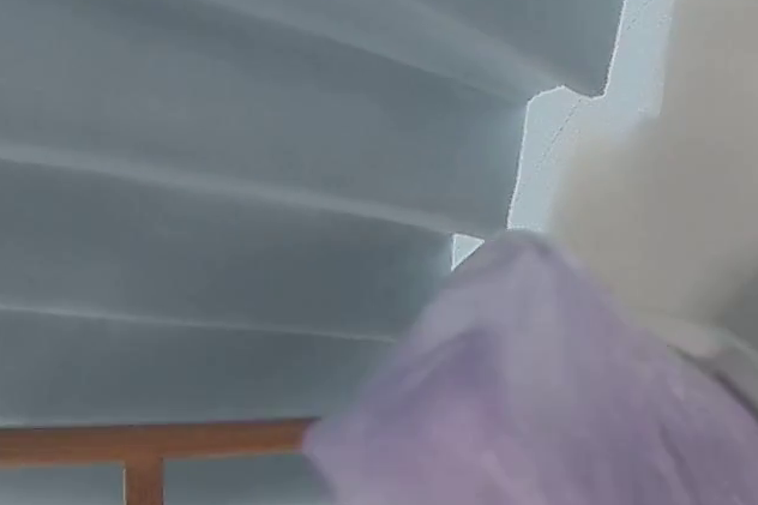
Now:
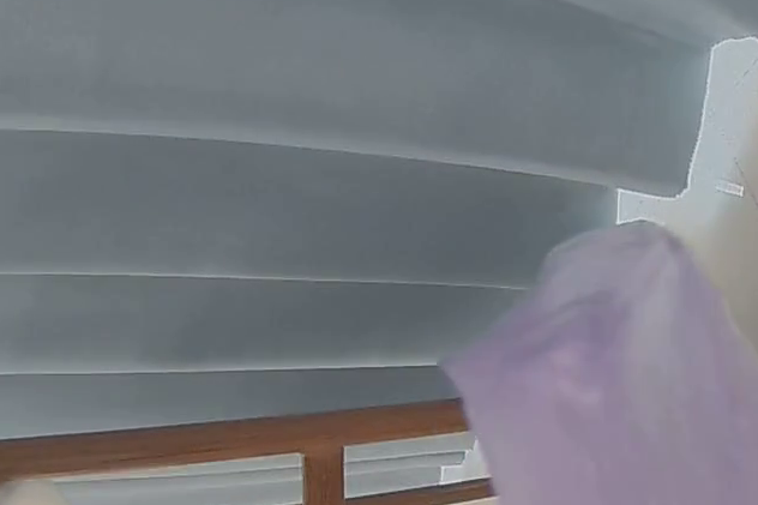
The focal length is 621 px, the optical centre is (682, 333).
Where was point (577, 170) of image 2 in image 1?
[410, 212]
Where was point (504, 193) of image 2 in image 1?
[345, 248]
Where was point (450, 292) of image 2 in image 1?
[300, 353]
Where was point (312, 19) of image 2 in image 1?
[165, 67]
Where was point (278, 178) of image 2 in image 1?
[133, 224]
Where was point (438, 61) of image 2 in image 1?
[274, 109]
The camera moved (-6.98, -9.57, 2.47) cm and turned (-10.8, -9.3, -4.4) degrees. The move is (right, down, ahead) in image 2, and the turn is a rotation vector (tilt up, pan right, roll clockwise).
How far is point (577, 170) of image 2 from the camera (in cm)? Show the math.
In image 1: (410, 212)
Lens distortion: too large to triangulate
Estimated depth: about 55.6 cm
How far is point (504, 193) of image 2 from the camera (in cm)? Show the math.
In image 1: (345, 248)
Lens distortion: too large to triangulate
Estimated depth: about 64.2 cm
